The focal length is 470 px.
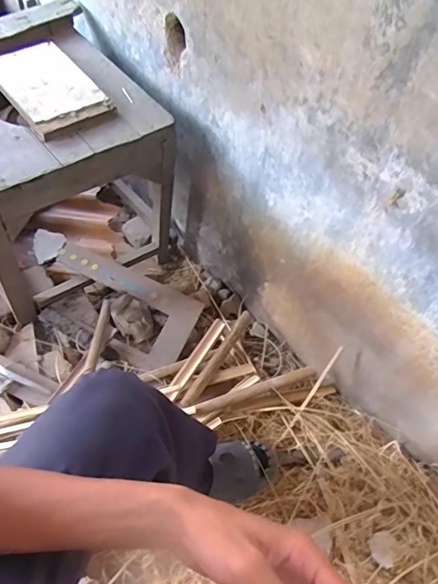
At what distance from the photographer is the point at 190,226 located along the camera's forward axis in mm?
1201

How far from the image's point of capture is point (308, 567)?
0.31 metres

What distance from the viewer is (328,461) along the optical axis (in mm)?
940

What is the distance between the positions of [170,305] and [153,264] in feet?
0.63

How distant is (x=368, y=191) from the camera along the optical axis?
0.73 m

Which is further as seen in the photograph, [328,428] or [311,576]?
[328,428]

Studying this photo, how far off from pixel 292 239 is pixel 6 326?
67.8 cm

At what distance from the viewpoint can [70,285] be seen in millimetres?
1122

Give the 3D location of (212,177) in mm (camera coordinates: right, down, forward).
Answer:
(-17, -241, 1030)

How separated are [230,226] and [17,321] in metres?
0.53

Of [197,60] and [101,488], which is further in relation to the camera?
[197,60]

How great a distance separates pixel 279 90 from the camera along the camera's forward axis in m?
0.77

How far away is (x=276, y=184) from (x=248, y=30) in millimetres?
246

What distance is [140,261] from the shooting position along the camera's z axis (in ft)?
4.02

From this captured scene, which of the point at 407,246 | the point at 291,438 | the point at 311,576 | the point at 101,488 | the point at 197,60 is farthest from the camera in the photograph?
the point at 291,438

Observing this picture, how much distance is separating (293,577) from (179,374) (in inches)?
27.50

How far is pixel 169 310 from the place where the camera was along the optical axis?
1.11 m

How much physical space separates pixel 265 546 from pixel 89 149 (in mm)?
729

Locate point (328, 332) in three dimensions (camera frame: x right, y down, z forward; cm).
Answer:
(23.3, 9.0, 100.9)

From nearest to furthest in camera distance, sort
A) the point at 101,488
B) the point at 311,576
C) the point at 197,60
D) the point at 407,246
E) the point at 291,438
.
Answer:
the point at 311,576
the point at 101,488
the point at 407,246
the point at 197,60
the point at 291,438

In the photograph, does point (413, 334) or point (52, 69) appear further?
point (52, 69)

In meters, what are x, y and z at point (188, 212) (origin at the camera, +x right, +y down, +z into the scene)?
(-0.078, -0.192, 1.177)

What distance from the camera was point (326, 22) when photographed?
66.0cm
